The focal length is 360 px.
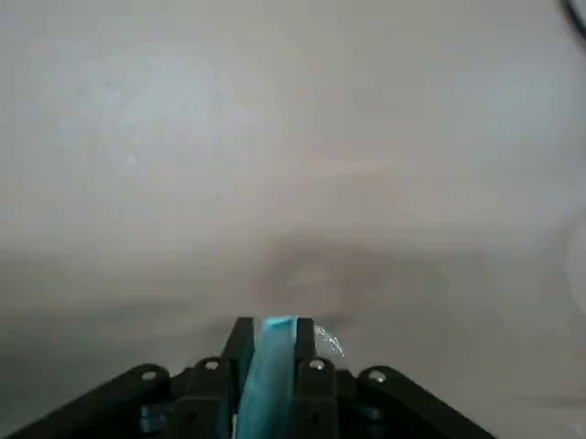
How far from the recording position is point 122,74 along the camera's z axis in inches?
10.68

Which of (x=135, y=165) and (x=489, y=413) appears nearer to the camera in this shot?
(x=135, y=165)

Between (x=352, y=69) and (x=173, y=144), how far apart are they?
0.496ft

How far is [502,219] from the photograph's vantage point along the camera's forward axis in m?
0.288

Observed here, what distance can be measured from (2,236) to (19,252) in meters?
0.019

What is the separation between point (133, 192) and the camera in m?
0.282

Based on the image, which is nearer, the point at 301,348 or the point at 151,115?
the point at 301,348

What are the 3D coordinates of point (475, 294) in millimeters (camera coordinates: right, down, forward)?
(151, 59, 295)

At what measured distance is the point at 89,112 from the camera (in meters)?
0.274

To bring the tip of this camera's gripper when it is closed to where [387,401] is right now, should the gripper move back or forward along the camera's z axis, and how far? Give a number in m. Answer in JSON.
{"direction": "back", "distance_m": 0.062}

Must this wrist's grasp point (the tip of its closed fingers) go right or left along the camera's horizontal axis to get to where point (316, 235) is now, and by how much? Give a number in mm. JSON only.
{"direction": "right", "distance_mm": 26}

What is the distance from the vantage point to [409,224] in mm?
288

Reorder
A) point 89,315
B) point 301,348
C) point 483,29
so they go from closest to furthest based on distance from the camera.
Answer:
1. point 301,348
2. point 483,29
3. point 89,315

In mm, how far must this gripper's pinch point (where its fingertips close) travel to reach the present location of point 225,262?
143

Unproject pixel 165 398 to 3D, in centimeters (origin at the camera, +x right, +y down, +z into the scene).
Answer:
(-3.8, 5.1, 10.2)

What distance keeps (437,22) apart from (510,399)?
32.0 cm

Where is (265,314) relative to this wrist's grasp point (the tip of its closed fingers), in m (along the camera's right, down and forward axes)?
(-0.016, 0.024, 0.139)

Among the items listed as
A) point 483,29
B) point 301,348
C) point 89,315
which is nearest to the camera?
point 301,348

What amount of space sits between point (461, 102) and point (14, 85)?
13.64 inches

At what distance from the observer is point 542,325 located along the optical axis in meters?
0.299

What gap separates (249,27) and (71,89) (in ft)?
0.476

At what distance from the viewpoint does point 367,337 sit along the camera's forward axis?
29.9cm

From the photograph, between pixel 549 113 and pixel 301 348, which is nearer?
pixel 301 348

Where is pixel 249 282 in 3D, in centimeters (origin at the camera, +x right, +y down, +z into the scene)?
(-3.7, 4.7, 29.2)

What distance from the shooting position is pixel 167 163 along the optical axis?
28.0 centimetres

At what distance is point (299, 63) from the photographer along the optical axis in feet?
0.893

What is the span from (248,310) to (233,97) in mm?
171
